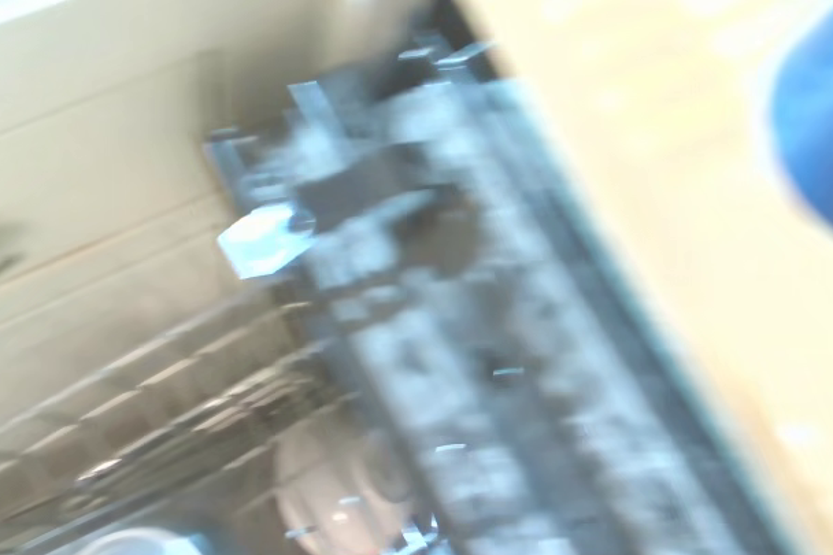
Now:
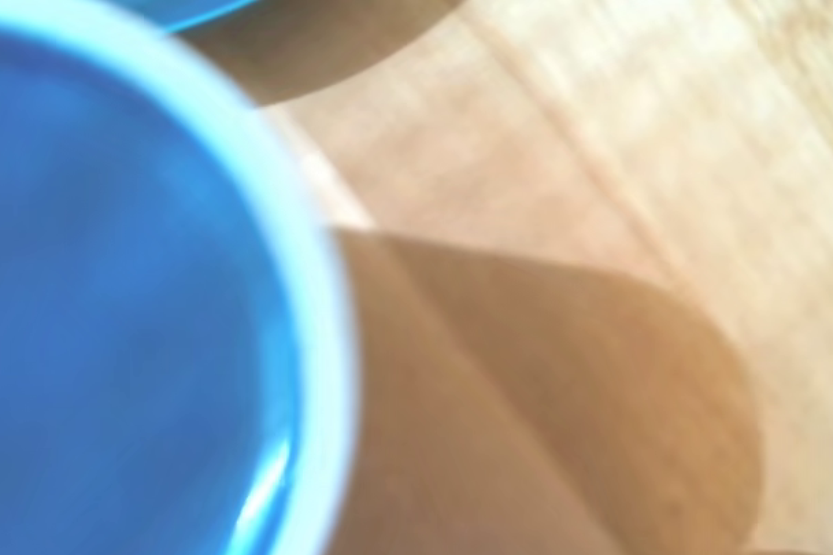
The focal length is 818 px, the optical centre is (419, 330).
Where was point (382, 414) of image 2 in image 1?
out of view
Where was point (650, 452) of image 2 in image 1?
out of view
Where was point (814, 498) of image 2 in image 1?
out of view
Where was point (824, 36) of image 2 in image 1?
out of view
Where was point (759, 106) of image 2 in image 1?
out of view
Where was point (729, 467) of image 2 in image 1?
out of view
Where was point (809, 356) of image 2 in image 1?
out of view
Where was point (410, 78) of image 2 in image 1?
out of view
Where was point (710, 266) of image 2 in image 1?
out of view
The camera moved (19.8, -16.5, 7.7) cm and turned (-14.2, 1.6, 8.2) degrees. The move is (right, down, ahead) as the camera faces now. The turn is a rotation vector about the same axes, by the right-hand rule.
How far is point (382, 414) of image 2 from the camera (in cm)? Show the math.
Same point in image 1: out of view, so can't triangulate
Depth by eye ≈ 19.0 cm
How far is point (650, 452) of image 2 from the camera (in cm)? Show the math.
Same point in image 1: out of view, so can't triangulate
Depth by eye ≈ 19.9 cm
